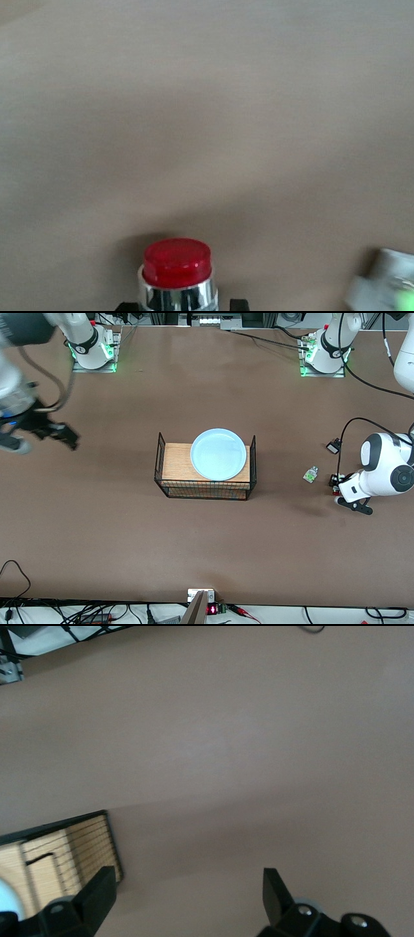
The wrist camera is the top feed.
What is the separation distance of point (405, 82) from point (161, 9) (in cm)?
9.7

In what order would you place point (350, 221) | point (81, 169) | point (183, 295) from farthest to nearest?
point (350, 221) → point (81, 169) → point (183, 295)

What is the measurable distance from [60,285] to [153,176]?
0.196 feet

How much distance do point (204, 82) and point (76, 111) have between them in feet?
0.154

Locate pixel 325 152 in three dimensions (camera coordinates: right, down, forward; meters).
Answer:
(0.047, -0.001, 0.154)

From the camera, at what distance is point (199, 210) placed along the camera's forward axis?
0.153m

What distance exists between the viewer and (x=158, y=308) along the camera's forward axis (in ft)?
0.405

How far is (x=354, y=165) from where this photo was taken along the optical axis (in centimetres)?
15.7

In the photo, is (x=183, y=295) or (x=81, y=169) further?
(x=81, y=169)

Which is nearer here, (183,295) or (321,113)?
(183,295)

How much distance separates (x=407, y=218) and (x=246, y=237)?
0.239 feet

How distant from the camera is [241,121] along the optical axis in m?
0.146

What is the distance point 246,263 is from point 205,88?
7.5 cm

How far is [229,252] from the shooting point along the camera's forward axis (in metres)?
0.160

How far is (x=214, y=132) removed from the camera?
0.146 metres

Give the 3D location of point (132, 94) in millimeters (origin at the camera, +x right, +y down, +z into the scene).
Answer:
(-27, -22, 138)

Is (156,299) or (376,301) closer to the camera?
(156,299)

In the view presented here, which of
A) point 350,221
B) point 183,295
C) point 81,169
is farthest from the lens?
point 350,221

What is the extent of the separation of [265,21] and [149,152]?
0.063 m

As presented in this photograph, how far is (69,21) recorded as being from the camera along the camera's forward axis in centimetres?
13.0

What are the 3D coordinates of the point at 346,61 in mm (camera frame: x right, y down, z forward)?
(52, -35, 146)

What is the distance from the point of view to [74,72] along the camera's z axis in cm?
13.4

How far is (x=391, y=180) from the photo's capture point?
0.162m
